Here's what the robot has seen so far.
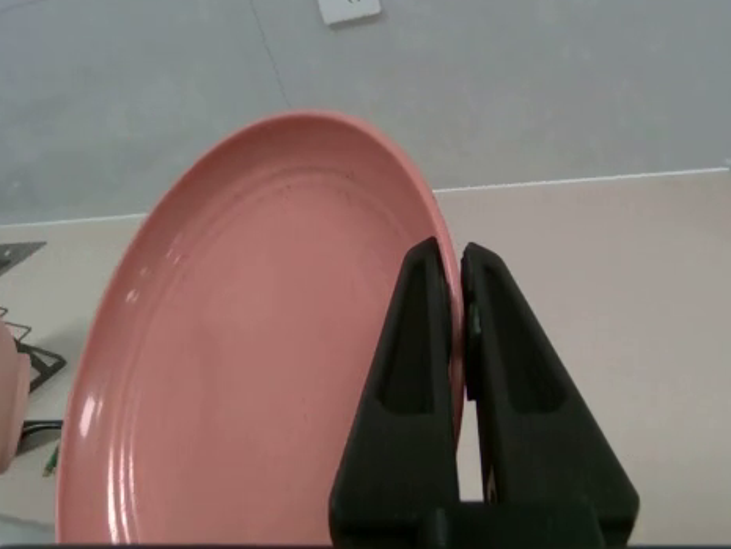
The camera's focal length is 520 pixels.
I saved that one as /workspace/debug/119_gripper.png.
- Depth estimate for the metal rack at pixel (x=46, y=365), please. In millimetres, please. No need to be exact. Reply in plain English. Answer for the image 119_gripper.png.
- The distance between the camera and the metal rack at pixel (x=46, y=365) comes out to 698 millimeters.
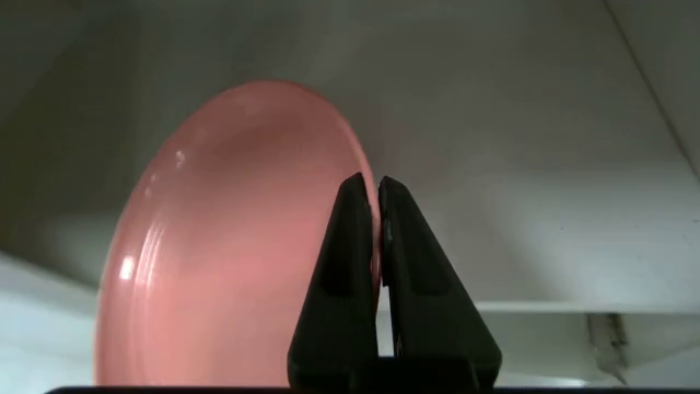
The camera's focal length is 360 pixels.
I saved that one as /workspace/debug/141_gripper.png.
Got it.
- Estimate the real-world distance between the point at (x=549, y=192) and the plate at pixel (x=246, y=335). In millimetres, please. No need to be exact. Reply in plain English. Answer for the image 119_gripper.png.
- The plate at pixel (x=246, y=335) lies at a distance from the point at (x=549, y=192) of about 619 millimeters.
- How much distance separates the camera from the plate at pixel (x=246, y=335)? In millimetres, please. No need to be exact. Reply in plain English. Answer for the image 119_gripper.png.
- The scene depth at the plate at pixel (x=246, y=335) is 170 millimeters.
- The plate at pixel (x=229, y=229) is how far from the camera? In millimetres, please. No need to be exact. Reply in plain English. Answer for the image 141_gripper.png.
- The z-distance from the camera to the plate at pixel (x=229, y=229) is 167 millimeters.
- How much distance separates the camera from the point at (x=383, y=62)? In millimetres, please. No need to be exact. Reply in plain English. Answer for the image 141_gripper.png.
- As far as I can tell, the point at (x=383, y=62) is 270 millimeters from the camera.
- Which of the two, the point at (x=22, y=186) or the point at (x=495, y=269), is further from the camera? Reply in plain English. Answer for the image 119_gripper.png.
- Between the point at (x=22, y=186) and the point at (x=495, y=269), the object deeper in the scene is the point at (x=22, y=186).
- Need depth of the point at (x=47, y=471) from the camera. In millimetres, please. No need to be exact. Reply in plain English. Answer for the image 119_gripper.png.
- The camera is separated from the point at (x=47, y=471) by 542 millimeters.
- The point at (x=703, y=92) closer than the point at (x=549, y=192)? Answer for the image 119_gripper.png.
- Yes.
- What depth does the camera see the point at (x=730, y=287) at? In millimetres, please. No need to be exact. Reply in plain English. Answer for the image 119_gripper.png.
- The point at (x=730, y=287) sits 462 millimeters from the camera.
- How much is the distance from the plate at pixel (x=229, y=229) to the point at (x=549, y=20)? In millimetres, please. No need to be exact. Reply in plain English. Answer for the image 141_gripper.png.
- Measured point to point, the plate at pixel (x=229, y=229) and the point at (x=549, y=20) are 268 millimeters apart.
